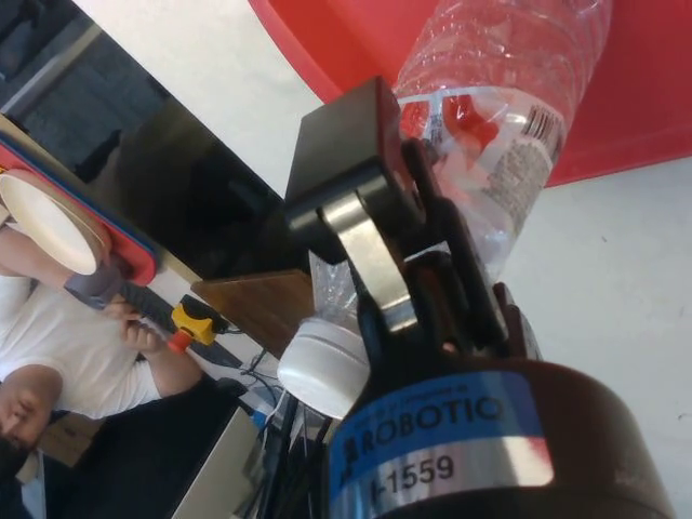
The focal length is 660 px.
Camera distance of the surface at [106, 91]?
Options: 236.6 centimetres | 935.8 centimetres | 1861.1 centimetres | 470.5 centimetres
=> 236.6 centimetres
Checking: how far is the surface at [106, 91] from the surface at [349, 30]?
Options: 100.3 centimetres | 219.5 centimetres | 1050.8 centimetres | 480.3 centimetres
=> 219.5 centimetres
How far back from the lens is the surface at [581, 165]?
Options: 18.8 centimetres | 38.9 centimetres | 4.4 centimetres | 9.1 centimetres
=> 38.9 centimetres
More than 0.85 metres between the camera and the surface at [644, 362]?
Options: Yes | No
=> No
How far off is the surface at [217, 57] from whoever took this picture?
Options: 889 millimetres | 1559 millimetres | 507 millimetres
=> 507 millimetres
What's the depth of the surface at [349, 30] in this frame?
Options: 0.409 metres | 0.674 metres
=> 0.409 metres
